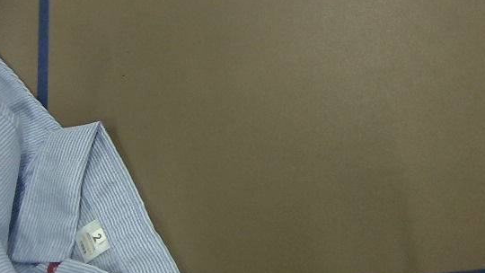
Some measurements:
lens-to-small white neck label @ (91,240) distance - 31.7 centimeters
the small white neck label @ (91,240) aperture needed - 2.4 centimeters
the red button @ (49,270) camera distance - 31.5 centimeters
